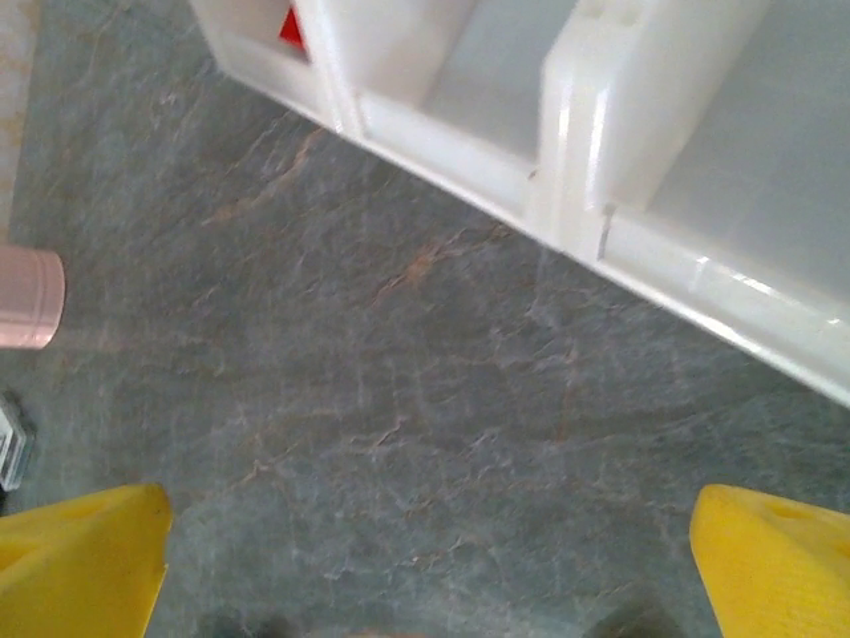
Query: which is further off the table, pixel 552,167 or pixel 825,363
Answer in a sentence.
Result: Pixel 552,167 is higher.
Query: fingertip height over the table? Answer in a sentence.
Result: I'd estimate 12.0cm.
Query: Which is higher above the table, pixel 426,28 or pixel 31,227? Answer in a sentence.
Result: It's pixel 426,28.
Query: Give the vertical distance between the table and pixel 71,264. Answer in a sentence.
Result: Its height is 0.0cm.
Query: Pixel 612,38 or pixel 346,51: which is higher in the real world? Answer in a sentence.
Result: It's pixel 612,38.
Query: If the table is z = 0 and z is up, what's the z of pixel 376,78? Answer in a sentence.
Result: It's 3.9cm up.
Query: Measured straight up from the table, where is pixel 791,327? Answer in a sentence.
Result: Its height is 4.1cm.
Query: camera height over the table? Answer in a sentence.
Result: It's 20.1cm up.
